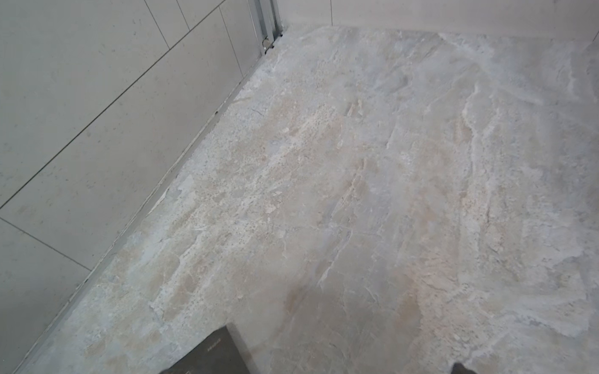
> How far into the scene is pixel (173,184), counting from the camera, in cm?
26 centimetres
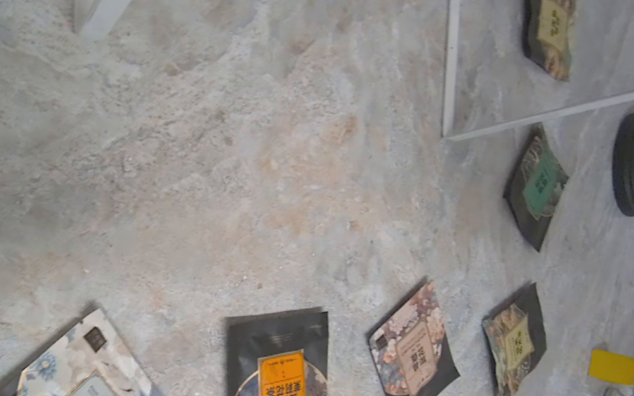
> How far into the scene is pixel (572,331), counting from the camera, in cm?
53 centimetres
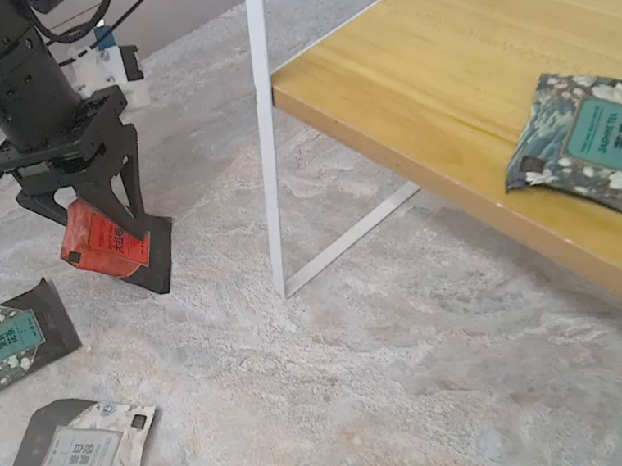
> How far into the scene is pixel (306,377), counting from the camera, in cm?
38 centimetres
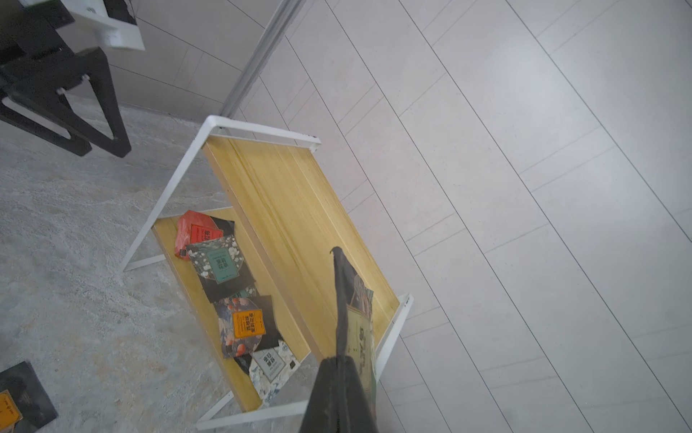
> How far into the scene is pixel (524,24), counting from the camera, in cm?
42 centimetres
